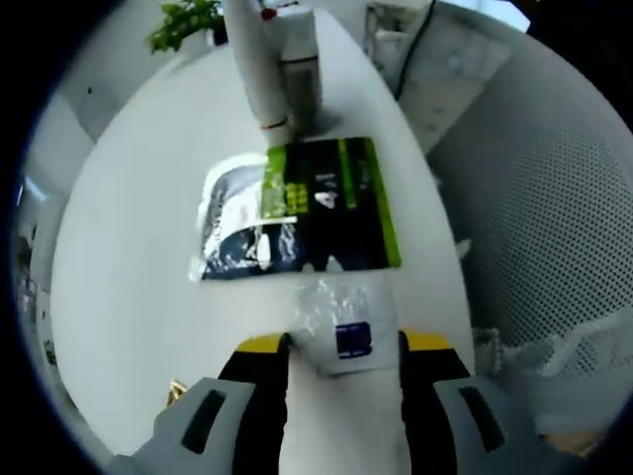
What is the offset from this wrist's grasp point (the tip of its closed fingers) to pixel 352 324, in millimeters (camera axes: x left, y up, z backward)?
(-13, 0, 0)

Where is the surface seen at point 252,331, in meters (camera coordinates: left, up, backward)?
(0.056, -0.058, -0.125)

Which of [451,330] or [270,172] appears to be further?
[270,172]

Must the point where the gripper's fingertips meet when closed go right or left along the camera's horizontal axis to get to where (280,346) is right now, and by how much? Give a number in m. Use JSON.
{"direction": "left", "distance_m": 0.023}

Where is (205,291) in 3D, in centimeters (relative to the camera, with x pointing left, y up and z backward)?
(9.9, -3.6, -13.4)

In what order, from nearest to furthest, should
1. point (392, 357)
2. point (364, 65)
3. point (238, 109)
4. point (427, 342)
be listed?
point (427, 342), point (392, 357), point (238, 109), point (364, 65)

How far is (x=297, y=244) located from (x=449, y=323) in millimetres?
118

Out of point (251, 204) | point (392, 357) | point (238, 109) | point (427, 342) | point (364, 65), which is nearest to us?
point (427, 342)

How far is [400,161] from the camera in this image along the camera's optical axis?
0.545 ft

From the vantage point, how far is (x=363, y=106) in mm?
196

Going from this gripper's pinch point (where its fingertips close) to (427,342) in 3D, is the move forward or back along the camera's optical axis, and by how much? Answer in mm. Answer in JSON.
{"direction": "back", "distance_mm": 42}

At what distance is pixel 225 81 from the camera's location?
0.260 meters

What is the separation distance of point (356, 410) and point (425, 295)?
0.090m

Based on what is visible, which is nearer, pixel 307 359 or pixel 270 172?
pixel 307 359

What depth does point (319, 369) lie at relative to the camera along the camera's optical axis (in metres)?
0.115

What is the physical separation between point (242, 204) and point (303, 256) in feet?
0.224

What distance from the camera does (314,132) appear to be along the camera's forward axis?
0.182 m

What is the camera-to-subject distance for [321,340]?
122 millimetres

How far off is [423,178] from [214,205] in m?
0.180

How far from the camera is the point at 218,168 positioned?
0.565ft

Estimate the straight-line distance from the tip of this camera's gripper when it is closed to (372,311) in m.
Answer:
0.027

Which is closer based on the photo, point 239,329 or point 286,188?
point 239,329

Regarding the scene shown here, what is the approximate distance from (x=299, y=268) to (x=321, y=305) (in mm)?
28

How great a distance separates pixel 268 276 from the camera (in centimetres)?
13.7

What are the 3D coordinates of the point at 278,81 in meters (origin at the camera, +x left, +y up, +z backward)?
(0.040, 0.113, -0.110)

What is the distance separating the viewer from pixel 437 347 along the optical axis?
76mm

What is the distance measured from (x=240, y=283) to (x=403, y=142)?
18.4 cm
